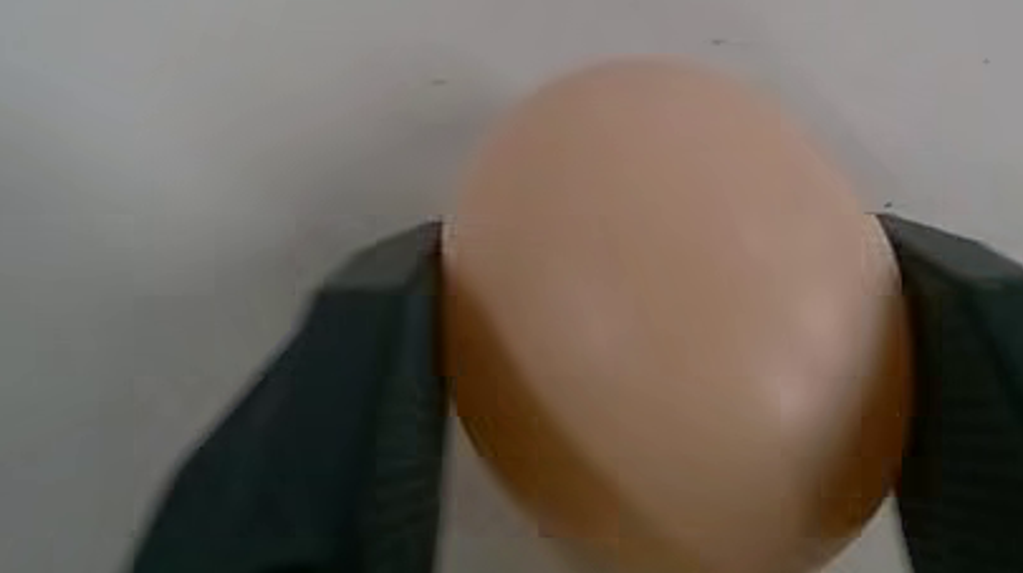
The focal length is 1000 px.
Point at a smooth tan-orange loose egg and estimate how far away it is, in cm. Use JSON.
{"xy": [675, 324], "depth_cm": 7.6}
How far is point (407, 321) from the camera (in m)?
0.075
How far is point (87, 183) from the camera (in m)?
0.121
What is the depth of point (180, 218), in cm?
11.8
